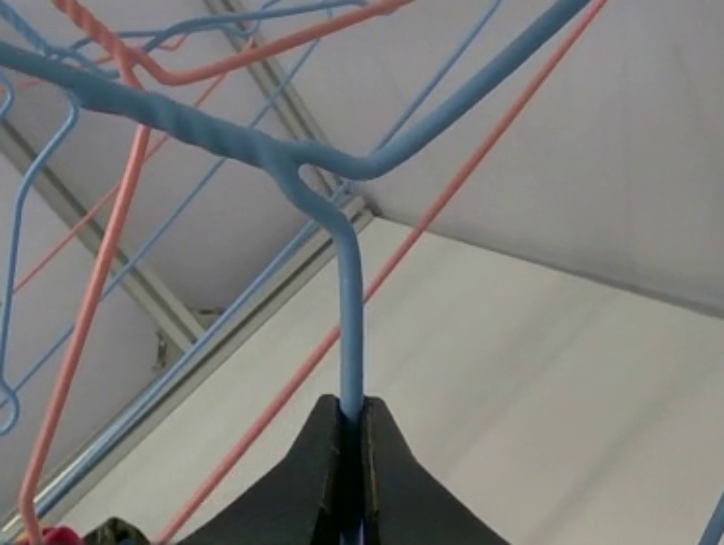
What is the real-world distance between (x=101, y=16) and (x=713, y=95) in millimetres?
680

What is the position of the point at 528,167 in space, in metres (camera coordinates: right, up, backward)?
(0.152, 0.096, -0.698)

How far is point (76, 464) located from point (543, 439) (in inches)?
22.50

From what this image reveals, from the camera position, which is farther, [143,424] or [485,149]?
[143,424]

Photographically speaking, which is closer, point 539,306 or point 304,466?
point 304,466

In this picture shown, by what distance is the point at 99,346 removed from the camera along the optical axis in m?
0.934

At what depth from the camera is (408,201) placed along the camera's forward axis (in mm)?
954

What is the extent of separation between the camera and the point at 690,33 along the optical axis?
46.5cm

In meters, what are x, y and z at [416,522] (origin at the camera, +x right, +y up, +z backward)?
(0.006, -0.028, -0.084)

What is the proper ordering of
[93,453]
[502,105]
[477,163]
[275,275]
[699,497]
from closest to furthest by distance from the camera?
[699,497] → [502,105] → [477,163] → [93,453] → [275,275]

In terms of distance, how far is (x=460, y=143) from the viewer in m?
0.760

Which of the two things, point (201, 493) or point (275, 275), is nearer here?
point (201, 493)

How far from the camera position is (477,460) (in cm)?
61.0

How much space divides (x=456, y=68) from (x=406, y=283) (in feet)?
0.921

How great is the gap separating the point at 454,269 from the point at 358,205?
0.241m

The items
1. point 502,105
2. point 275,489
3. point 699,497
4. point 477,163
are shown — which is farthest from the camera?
point 477,163

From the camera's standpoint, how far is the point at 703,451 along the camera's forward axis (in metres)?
0.512

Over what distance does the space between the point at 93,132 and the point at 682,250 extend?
2.111 feet

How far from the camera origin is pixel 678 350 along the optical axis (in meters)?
0.592

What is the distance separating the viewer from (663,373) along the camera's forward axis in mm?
583

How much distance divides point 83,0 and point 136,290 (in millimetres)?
332

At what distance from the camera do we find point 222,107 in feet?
3.214

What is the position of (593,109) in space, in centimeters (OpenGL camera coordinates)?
(17.5, 12.3, -57.8)
